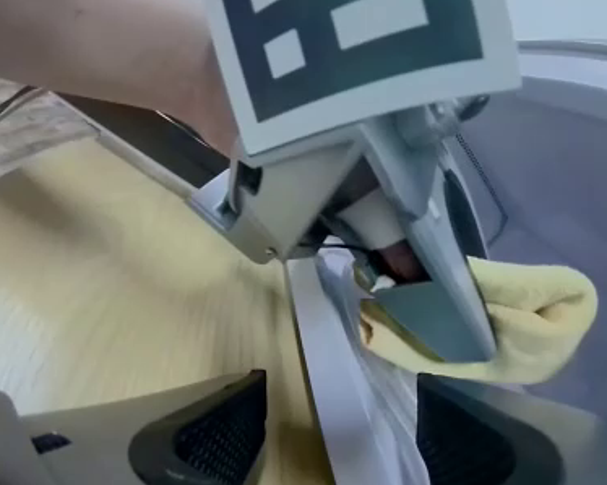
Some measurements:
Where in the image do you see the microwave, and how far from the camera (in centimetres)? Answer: Microwave not visible.
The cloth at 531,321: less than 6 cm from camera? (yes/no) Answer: No.
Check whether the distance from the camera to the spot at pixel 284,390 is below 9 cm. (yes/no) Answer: No.
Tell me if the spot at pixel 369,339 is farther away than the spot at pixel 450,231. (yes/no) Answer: Yes.
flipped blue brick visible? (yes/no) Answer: No.
